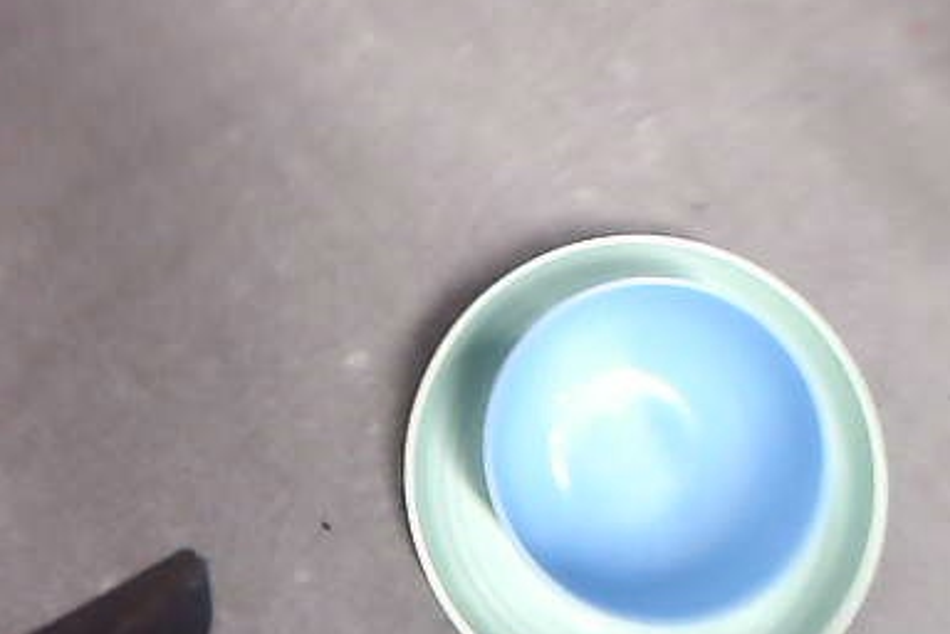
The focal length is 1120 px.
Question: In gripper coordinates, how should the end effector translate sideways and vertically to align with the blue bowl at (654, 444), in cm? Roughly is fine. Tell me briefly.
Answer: Shift 1 cm to the right and 15 cm down.

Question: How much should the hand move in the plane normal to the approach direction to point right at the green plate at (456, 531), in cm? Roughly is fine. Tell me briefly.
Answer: Move 7 cm to the left and 17 cm down.

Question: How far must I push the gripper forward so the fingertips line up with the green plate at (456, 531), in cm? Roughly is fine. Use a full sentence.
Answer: Measured along the approach axis, the fingertips are short of the green plate at (456, 531) by 28 cm.

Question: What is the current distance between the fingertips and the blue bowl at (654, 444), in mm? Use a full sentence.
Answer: Measured at the fingertips, my distance to the blue bowl at (654, 444) is 353 mm.

